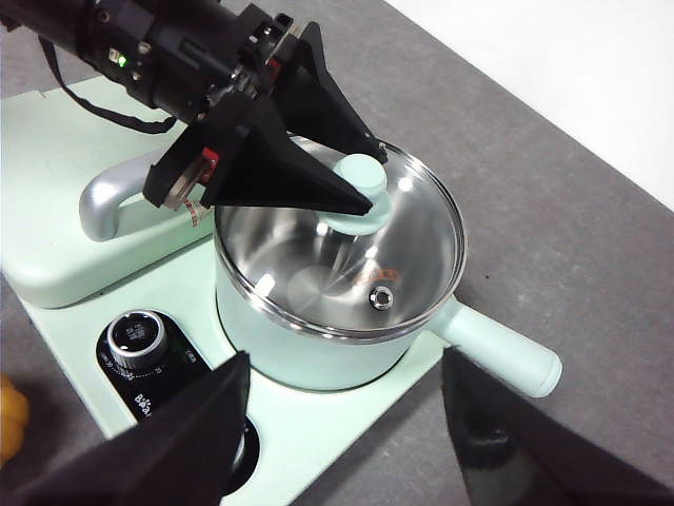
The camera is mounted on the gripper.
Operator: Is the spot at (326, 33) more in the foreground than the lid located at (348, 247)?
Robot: No
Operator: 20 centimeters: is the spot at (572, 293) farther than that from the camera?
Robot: Yes
